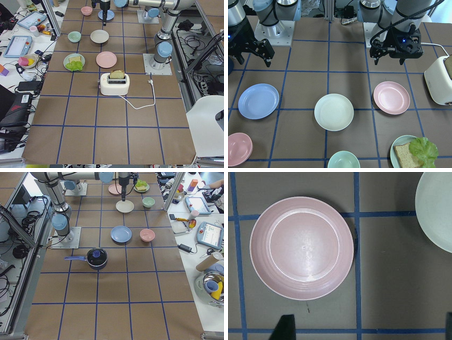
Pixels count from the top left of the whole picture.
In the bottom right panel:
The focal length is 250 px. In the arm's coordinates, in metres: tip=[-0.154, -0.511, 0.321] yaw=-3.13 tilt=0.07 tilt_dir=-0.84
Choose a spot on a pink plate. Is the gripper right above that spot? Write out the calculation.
Pink plate: at (301, 247)
Spot straight below the gripper: (364, 248)
Gap right in the picture ≈ -0.127 m
Gap up in the picture ≈ 0.003 m
Picture right, in the arm's axes = (cos(yaw), sin(yaw)) = (cos(-3.13), sin(-3.13)) = (-1.000, -0.012)
Picture up, in the arm's axes = (-sin(yaw), cos(yaw)) = (0.012, -1.000)
Move = gap right · picture right + gap up · picture up = -0.127 · (-1.000, -0.012) + 0.003 · (0.012, -1.000) = (0.127, -0.001) m
Target = tip + move = (-0.154, -0.511) + (0.127, -0.001) = (-0.027, -0.512) m
Distance to move = √(0.127² + (-0.001)²) = 0.127 m
Lined up (within 0.02 m)? 0.127 ≥ 0.02, so no
